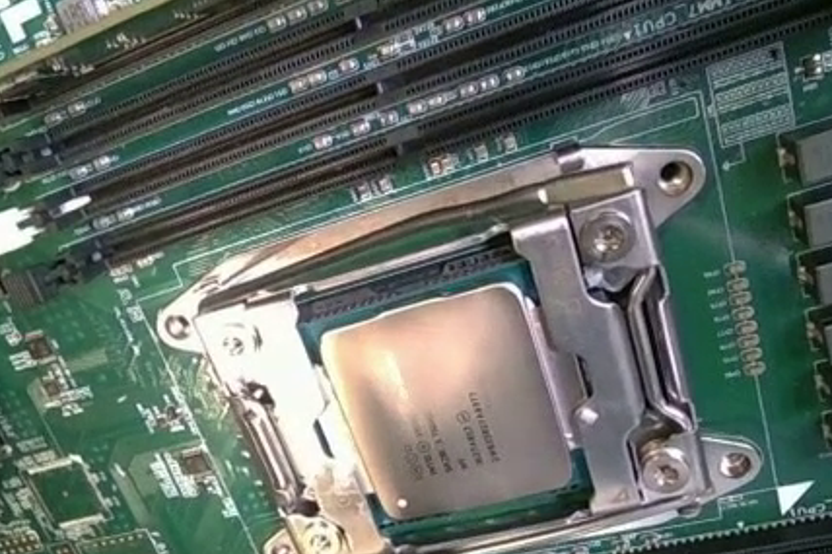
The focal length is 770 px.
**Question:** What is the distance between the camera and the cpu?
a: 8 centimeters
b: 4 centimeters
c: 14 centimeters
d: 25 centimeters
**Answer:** c

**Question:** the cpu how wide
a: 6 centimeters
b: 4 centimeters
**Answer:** b

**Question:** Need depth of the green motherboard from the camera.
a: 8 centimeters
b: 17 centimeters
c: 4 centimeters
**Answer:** b

